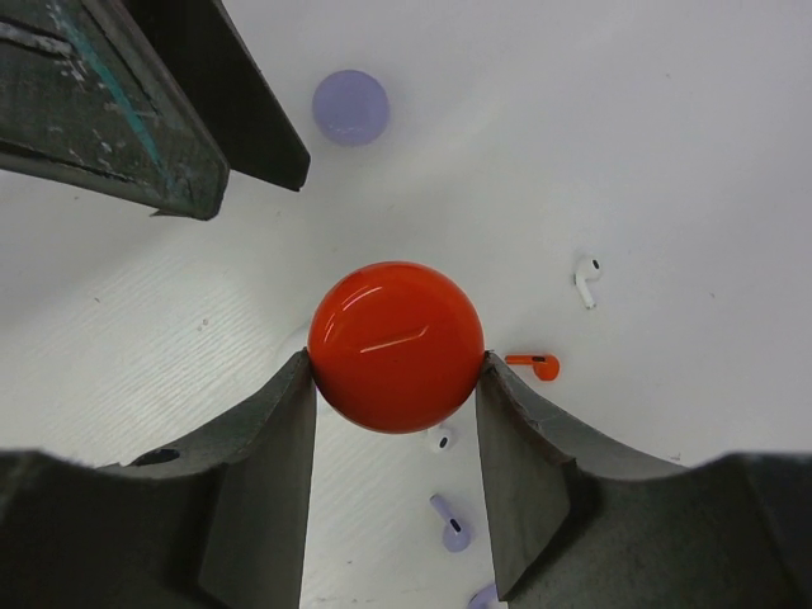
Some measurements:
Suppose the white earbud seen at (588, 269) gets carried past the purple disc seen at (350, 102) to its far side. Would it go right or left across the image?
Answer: Left
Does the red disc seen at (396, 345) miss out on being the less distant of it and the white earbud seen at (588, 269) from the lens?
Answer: No
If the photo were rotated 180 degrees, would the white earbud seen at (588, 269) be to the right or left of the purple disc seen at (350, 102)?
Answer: Left
